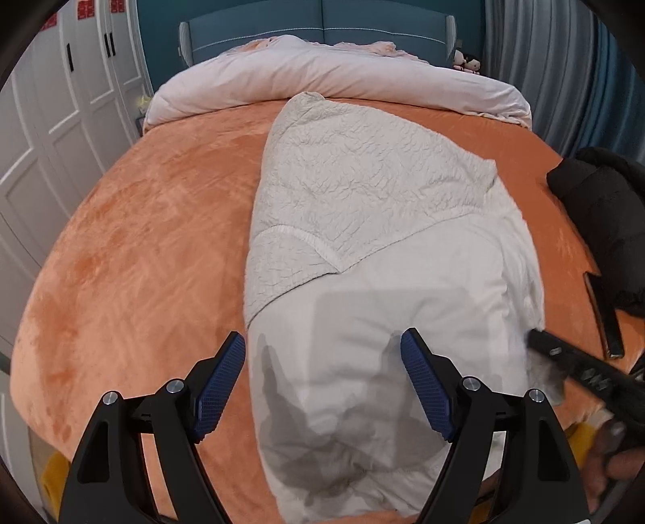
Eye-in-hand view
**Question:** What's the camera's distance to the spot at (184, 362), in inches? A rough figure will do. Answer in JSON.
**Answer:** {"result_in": 8}

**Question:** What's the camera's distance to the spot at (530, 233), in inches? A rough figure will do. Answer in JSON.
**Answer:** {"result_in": 12}

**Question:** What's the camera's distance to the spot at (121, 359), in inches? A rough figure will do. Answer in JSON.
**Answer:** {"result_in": 8}

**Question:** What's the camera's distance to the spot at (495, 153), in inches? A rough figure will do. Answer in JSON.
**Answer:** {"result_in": 19}

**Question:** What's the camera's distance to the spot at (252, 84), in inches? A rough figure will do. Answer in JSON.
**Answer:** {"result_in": 26}

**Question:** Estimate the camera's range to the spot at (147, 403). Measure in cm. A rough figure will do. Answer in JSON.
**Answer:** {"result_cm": 6}

